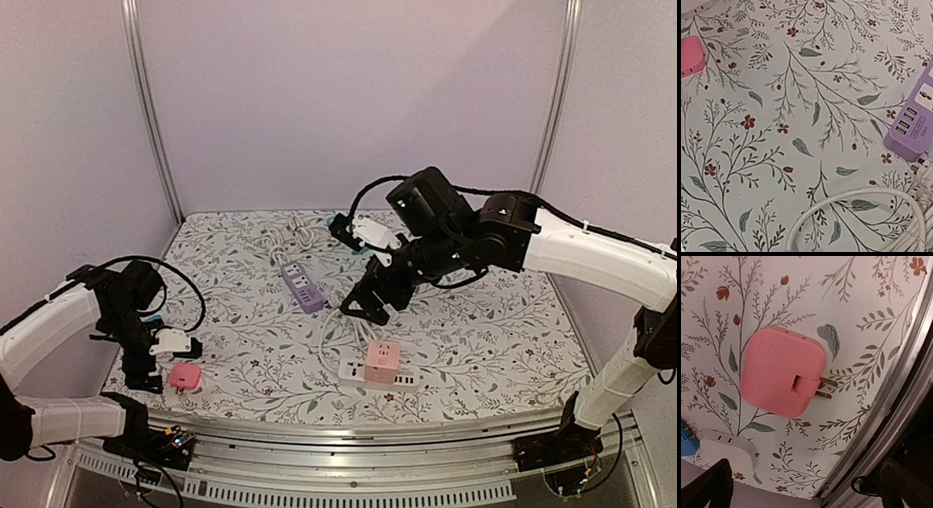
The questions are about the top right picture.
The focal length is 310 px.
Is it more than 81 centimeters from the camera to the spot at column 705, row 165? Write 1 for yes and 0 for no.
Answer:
0
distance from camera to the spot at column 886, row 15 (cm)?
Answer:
47.2 centimeters.
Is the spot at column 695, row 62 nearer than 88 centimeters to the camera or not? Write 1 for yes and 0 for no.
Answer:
1
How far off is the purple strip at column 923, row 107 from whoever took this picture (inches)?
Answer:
That's 14.1 inches.
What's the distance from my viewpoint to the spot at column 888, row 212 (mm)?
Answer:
Somewhere near 332 millimeters.
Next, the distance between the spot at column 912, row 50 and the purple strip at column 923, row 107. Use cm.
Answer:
It comes to 12.2 centimeters.
